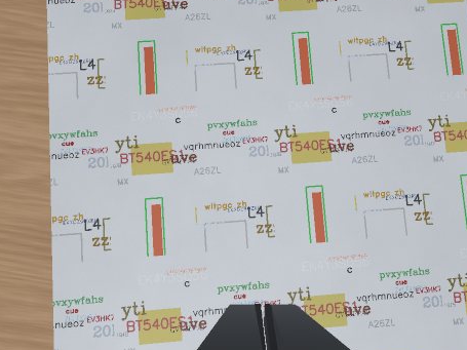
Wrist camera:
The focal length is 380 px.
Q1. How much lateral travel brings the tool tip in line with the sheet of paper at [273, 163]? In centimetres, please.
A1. Right: 1.0 cm.

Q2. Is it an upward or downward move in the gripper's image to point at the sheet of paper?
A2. Up.

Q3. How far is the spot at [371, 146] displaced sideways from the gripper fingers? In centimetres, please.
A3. Right: 5.8 cm.

